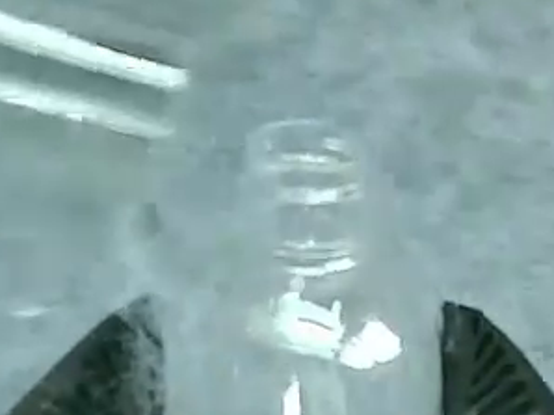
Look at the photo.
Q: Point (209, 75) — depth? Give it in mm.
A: approx. 208 mm
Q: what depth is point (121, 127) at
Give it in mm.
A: approx. 208 mm
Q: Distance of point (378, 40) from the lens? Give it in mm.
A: approx. 210 mm
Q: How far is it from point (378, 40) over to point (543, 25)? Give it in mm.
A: approx. 44 mm
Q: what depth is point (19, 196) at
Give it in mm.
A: approx. 209 mm
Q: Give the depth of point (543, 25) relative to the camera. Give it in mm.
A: approx. 212 mm
